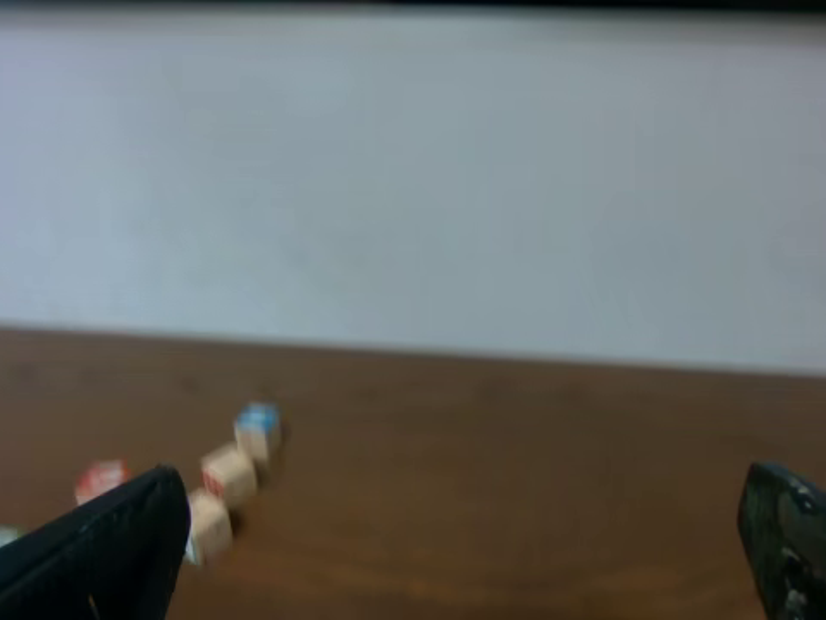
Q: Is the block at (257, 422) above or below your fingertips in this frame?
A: Above
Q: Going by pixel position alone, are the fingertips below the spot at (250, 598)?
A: No
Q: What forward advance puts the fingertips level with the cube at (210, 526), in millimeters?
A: 219 mm
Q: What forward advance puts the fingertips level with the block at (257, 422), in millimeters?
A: 332 mm
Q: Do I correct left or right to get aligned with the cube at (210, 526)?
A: Left
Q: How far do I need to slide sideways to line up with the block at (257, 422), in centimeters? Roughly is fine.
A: Left by 17 cm
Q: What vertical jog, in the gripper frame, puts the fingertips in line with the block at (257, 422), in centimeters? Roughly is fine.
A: Down by 23 cm
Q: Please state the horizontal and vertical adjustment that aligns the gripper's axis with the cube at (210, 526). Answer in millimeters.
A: Left by 172 mm; down by 231 mm
